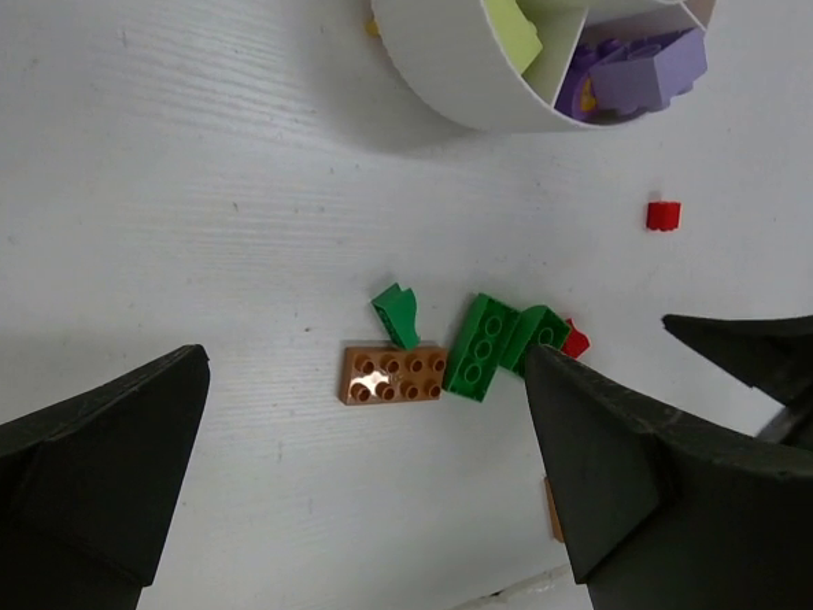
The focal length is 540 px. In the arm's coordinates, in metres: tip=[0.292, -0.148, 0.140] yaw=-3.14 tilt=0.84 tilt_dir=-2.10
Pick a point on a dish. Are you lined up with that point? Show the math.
Dish: pixel (429, 56)
Spot straight below the gripper: (241, 287)
Gap right in the picture ≈ 0.068 m
Gap up in the picture ≈ 0.100 m
Picture right, in the arm's axes = (cos(yaw), sin(yaw)) = (cos(-3.14), sin(-3.14)) = (-1.000, -0.002)
Picture up, in the arm's axes = (-sin(yaw), cos(yaw)) = (0.002, -1.000)
Move = gap right × picture right + gap up × picture up = 0.068 × (-1.000, -0.002) + 0.100 × (0.002, -1.000) = (-0.068, -0.100) m
New position = tip + move = (0.292, -0.148) + (-0.068, -0.100) = (0.224, -0.248) m
Distance to move = √((-0.068)² + (-0.100)²) = 0.121 m
Lined up (within 0.02 m)? 0.121 ≥ 0.02, so no
